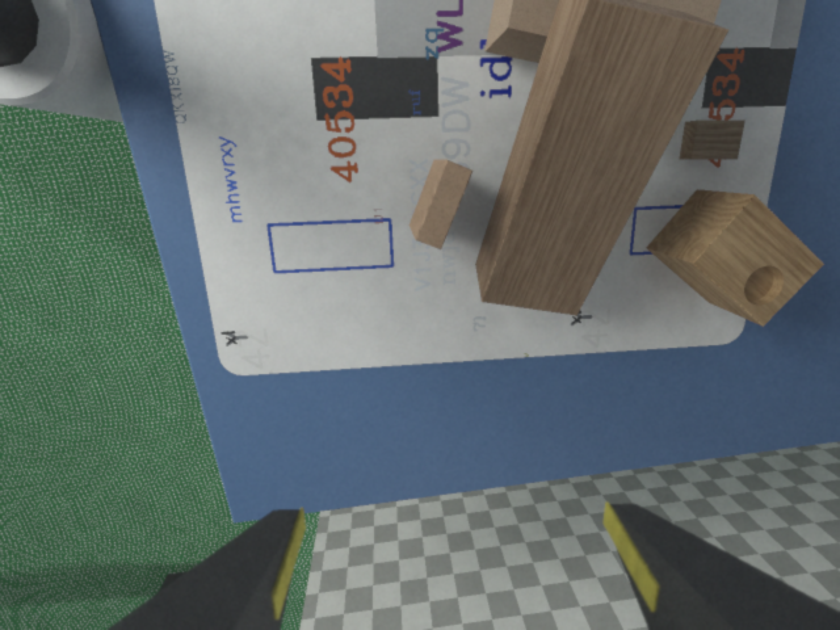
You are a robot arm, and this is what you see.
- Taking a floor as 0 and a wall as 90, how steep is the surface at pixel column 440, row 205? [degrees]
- 0 degrees.
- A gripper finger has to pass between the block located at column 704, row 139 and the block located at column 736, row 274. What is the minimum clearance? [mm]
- 20 millimeters.
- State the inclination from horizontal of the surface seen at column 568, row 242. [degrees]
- 23 degrees.
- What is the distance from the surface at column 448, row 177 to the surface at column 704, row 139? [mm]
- 185 millimeters.
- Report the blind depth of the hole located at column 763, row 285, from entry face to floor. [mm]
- 8 millimeters.
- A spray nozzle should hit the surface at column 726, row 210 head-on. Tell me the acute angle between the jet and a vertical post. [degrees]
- 90 degrees.
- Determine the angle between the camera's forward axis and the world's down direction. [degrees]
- 19 degrees.
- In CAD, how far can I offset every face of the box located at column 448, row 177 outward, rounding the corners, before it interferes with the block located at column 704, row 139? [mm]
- 156 millimeters.
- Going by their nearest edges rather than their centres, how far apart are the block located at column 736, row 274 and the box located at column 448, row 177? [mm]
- 152 millimeters.
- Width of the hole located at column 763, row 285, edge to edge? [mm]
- 26 millimeters.
